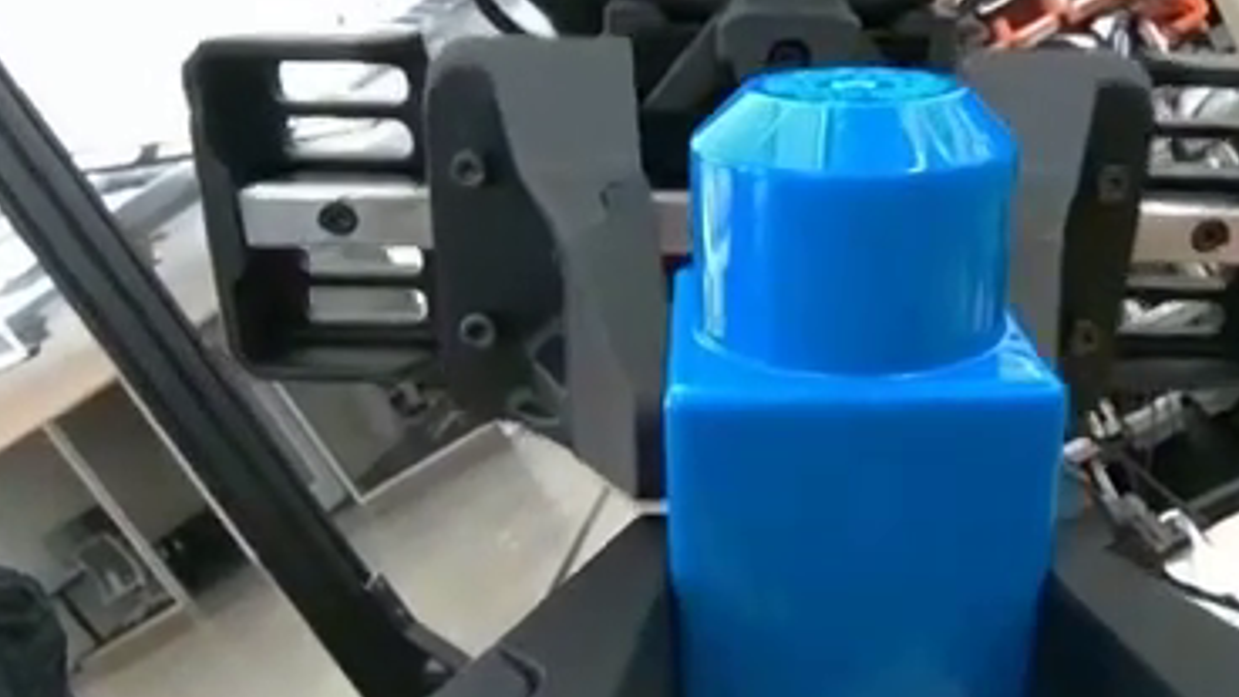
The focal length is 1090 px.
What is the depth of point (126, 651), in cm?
538.0
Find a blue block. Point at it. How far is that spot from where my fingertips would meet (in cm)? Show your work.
Where the fingertips would meet: at (851, 562), depth ~ 10.9 cm
Blue block: at (863, 388), depth ~ 8.1 cm
Ahead = object depth - fingertip depth = 8.1 - 10.9 = -2.8 cm
Right of the fingertips ~ -0.2 cm
Down from the fingertips ~ -1.8 cm
Straight-line distance = sqrt(ahead**2 + right**2 + down**2) = sqrt((-2.8)**2 + (-0.2)**2 + (-1.8)**2) = 3.3 cm
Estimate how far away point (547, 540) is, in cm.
431.6
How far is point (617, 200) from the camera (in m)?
0.136
